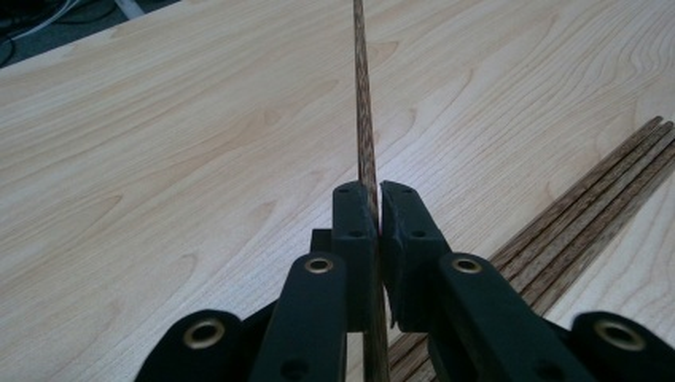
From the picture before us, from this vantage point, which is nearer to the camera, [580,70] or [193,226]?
[193,226]

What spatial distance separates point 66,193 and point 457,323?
0.236 m

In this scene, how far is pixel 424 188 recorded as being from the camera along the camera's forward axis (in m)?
0.205

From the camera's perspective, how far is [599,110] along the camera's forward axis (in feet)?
0.777

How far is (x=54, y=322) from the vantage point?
0.167 metres

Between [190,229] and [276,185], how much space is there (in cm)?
5.4

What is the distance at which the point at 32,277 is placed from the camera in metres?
0.179

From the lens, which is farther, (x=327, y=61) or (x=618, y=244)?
(x=327, y=61)

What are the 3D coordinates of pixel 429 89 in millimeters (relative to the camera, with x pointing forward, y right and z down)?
(250, 66, -74)

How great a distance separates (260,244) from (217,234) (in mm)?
25

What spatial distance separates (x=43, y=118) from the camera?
0.239m

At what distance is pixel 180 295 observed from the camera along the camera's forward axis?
0.568ft

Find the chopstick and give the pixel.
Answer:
(363, 112)

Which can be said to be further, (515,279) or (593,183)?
(593,183)

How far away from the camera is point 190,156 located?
8.66 inches

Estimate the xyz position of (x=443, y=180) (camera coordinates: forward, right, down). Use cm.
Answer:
(20.8, 6.3, -0.7)

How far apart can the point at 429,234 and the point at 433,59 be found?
0.227 meters

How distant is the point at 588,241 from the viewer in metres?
0.180
